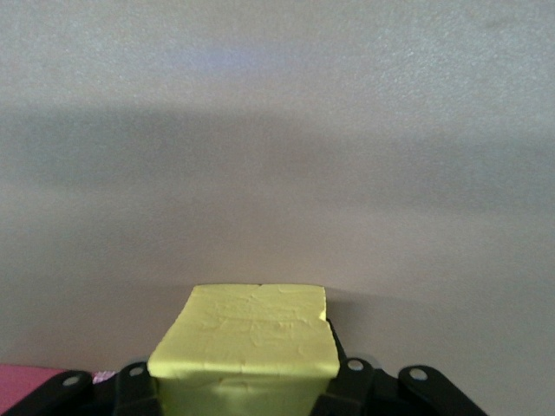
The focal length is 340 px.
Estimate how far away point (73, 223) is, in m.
0.154
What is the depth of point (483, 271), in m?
0.151
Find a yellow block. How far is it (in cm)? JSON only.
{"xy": [249, 350], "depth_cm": 10.9}
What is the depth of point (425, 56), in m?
0.125
